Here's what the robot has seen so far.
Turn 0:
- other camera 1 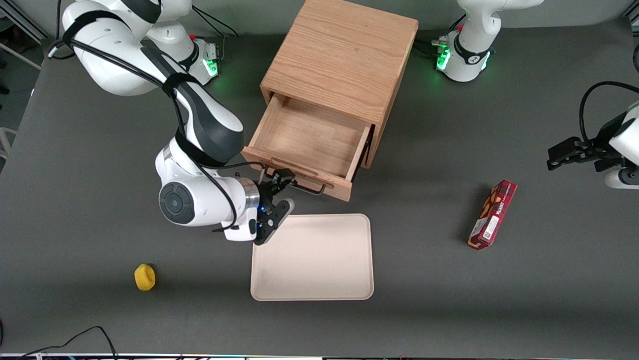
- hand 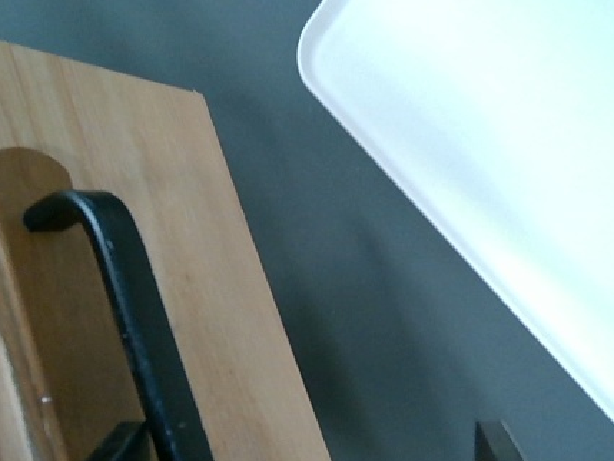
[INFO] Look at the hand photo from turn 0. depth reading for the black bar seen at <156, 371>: 144 millimetres
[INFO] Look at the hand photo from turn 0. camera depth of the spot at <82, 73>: 220 millimetres
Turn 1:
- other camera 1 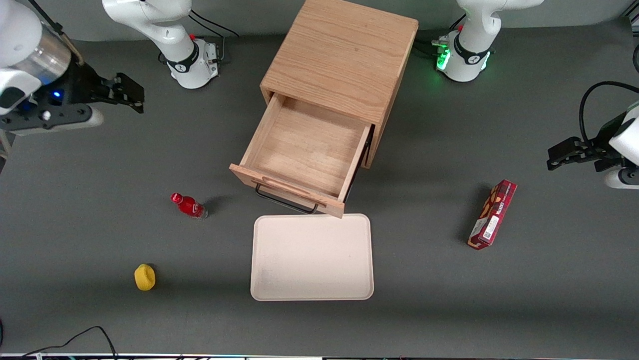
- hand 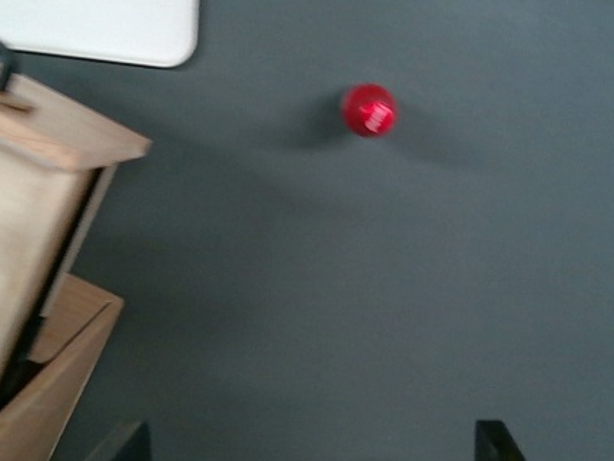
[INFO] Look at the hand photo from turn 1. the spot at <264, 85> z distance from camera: 628 millimetres
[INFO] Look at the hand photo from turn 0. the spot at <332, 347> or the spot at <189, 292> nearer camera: the spot at <189, 292>
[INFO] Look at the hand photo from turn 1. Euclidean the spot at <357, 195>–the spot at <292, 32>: 198 millimetres
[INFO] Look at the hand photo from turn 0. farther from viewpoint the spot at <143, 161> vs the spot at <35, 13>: the spot at <35, 13>
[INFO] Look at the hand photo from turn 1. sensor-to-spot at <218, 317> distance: 699 millimetres
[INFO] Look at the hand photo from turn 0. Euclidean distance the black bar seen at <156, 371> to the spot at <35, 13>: 559 millimetres
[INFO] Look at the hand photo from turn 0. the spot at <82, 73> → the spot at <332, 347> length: 279 millimetres
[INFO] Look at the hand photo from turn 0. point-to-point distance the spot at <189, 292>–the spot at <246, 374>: 39 millimetres
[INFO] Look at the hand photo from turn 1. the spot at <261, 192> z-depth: 659 millimetres
